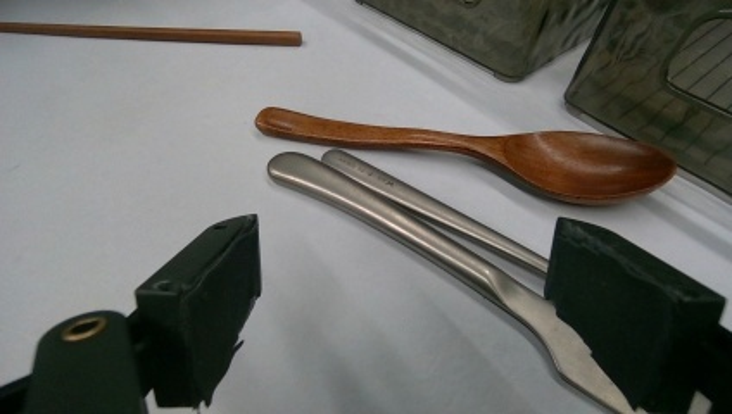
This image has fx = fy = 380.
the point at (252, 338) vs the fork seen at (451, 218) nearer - The point at (252, 338).
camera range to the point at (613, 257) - 7.1 centimetres.
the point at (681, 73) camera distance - 15.0 centimetres.
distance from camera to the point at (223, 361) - 7.4 centimetres.
